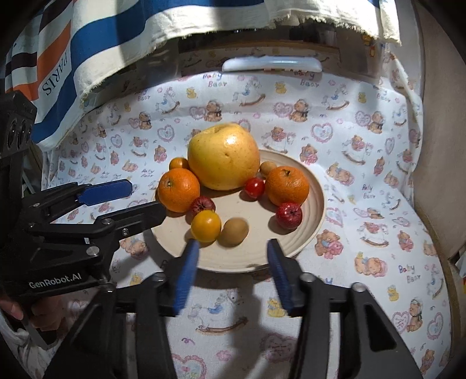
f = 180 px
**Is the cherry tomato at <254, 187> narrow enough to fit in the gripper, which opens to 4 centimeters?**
Yes.

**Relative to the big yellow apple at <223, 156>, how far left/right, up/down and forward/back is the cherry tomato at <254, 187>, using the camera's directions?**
Right by 3.3 centimeters, down by 3.2 centimeters and forward by 1.6 centimeters.

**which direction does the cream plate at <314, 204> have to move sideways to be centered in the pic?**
Left.

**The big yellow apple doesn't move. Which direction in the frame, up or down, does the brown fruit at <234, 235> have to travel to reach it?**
Up.

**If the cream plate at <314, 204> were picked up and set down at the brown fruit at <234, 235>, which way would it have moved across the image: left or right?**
Left.

